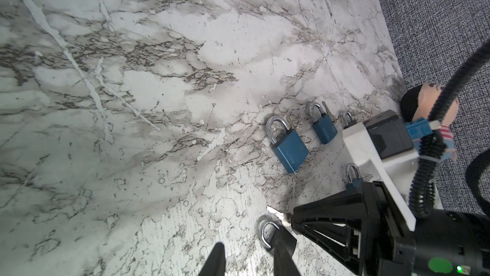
Question: Which way should I jog the tool to line it up with the key located at (x=284, y=218), left or right? Tell me briefly.
Answer: Looks like right.

Question: Compared with the jaws, is the small blue padlock located at (x=290, y=149) on the left or the right? Tell me briefly.
Answer: The small blue padlock located at (x=290, y=149)? right.

Question: How far away from the viewer does the key located at (x=284, y=218) sit (metres)? Tell me briefly.
Answer: Maybe 0.241 m.

Question: Estimate how much forward motion is left before the fingertips come level with the small blue padlock located at (x=290, y=149). (in metres) Tell me briefly.
Answer: About 0.157 m along the axis.

